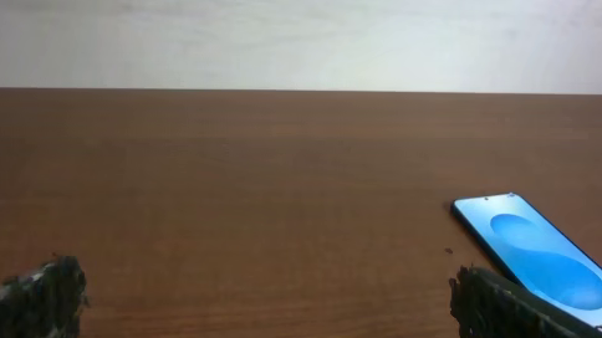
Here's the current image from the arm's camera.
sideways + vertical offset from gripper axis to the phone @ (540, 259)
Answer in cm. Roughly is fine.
22 right; 16 down
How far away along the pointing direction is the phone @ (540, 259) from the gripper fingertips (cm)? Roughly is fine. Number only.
18
